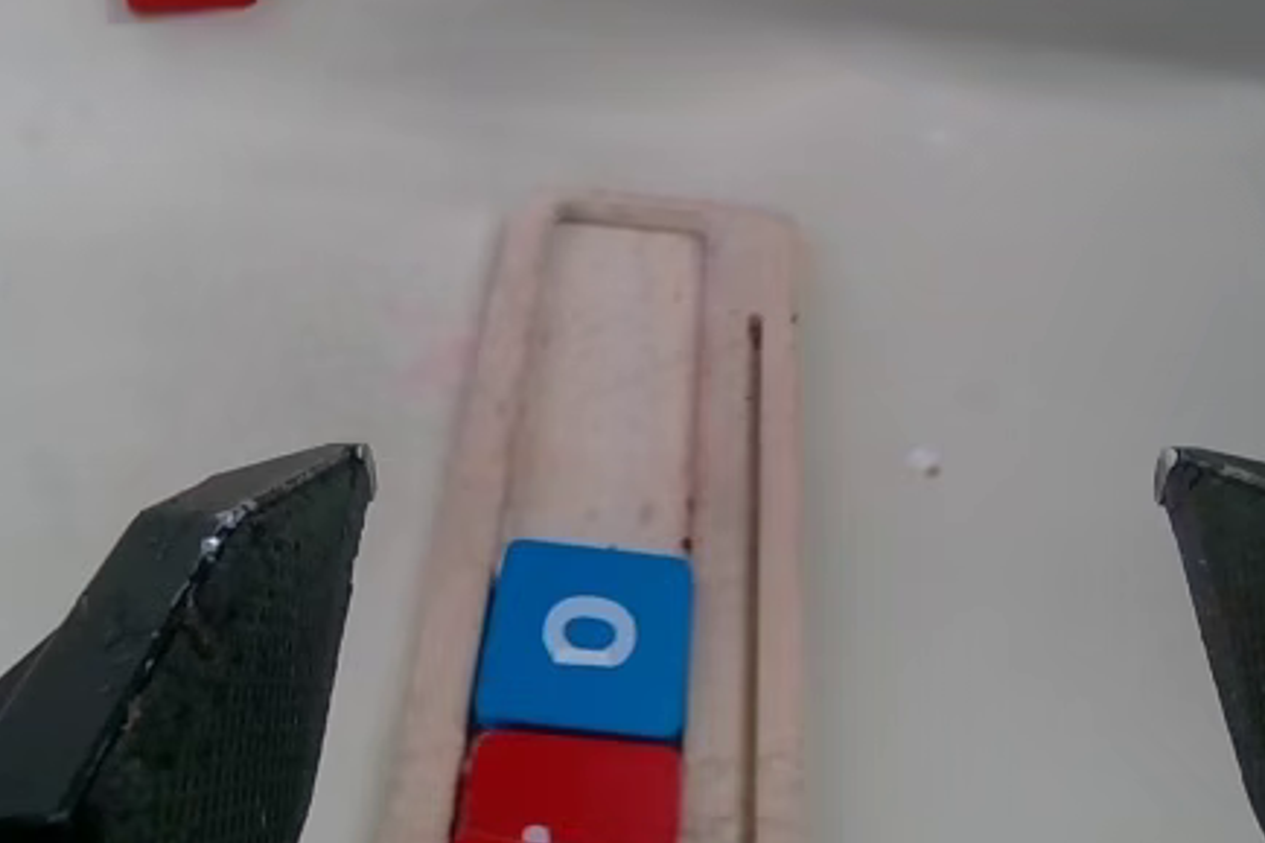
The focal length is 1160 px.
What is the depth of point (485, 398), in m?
0.204
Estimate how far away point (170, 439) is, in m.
0.194
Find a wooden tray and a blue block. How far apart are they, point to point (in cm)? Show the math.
Wooden tray: pixel (636, 383), depth ~ 21.1 cm
Blue block: pixel (590, 622), depth ~ 17.7 cm
Offset across the image ~ 3.8 cm
Depth offset = 21.1 - 17.7 = 3.4 cm
Distance = sqrt(offset across the image**2 + depth offset**2) = sqrt(3.8**2 + 3.4**2) = 5.1 cm
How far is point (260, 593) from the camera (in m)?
0.079
